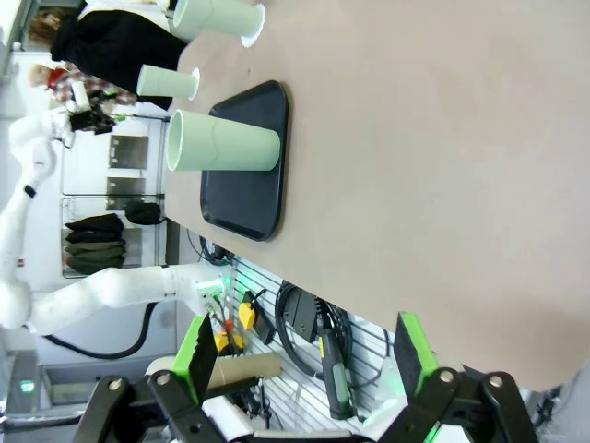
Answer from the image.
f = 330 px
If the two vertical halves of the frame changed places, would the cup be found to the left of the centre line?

No

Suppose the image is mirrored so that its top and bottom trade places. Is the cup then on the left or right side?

Left

